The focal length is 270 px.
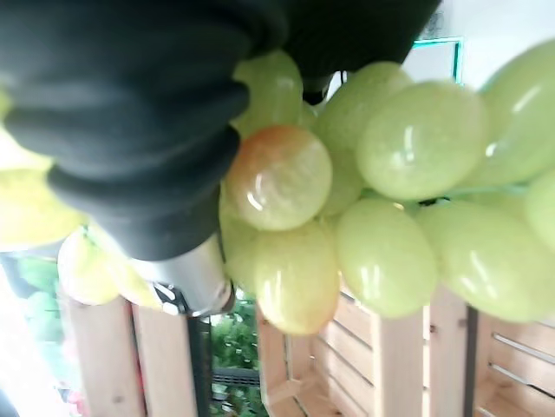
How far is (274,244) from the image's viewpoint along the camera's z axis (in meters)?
0.082

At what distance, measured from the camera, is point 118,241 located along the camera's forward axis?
0.066 m

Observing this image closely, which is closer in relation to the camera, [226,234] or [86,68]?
[86,68]

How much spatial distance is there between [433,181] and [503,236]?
0.081 feet

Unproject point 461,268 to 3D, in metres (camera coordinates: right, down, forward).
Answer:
(0.052, 0.012, 0.073)

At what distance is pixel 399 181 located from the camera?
67 millimetres

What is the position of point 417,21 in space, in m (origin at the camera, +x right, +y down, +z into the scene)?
(0.038, -0.049, 0.067)

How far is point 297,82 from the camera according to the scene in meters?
0.082

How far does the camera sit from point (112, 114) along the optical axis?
0.143ft

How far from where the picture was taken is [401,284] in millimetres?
73

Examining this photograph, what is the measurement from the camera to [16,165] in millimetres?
74

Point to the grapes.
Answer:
[390,174]

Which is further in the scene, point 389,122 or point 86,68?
point 389,122

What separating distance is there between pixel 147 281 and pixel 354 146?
7.2 cm

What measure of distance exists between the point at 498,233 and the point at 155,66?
0.279 feet

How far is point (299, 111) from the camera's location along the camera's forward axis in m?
0.088

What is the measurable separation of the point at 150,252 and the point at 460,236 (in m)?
0.081

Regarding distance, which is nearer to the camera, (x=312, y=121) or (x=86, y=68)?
(x=86, y=68)
